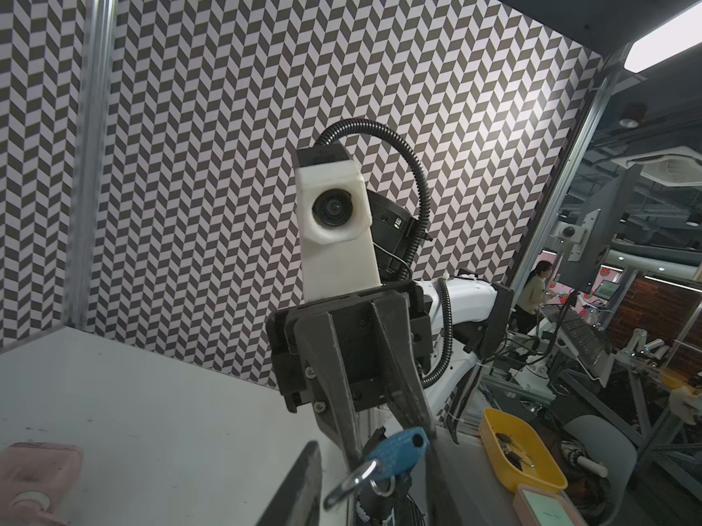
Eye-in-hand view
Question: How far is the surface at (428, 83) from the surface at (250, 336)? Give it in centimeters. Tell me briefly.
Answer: ~71.1 cm

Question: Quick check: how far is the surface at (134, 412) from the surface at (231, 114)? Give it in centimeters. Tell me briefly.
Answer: I get 59.2 cm.

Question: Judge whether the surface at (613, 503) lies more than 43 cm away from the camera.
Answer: yes

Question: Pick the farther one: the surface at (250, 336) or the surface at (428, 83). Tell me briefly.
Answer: It's the surface at (250, 336).

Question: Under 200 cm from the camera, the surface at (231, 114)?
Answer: yes

